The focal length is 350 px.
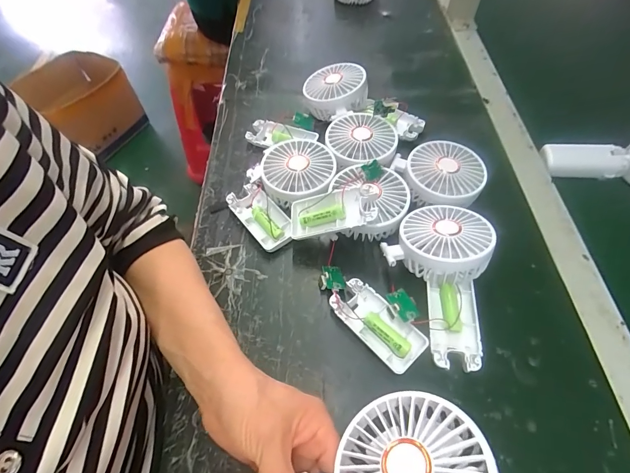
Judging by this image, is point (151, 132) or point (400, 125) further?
point (151, 132)

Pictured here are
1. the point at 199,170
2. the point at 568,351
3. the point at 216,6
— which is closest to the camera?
the point at 568,351

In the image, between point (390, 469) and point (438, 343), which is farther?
point (438, 343)

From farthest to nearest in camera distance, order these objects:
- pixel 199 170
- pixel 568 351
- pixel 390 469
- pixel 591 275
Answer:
1. pixel 199 170
2. pixel 591 275
3. pixel 568 351
4. pixel 390 469

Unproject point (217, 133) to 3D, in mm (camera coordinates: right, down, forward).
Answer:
(-140, -148, 507)

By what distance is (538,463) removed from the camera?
27.9cm

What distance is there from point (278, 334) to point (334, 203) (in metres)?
0.140

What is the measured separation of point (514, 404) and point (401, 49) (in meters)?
0.570

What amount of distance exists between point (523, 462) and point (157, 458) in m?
0.296

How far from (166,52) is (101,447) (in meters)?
1.115

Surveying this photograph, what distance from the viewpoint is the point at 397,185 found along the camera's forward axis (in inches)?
15.08

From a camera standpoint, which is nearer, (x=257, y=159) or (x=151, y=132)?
(x=257, y=159)

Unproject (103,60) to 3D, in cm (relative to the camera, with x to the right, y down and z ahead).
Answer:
(-91.7, -76.2, 152.0)

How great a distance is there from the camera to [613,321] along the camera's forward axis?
1.110ft

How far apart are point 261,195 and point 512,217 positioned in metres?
0.300

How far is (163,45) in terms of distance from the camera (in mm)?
1043

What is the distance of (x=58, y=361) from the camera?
0.194 metres

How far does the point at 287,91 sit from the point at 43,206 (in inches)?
17.48

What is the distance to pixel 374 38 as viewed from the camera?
677 mm

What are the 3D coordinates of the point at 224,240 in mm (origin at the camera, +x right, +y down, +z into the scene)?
(-104, 5, 403)

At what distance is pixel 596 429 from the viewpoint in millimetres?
291

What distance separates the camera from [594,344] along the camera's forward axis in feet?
1.073

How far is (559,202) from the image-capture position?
0.417 m
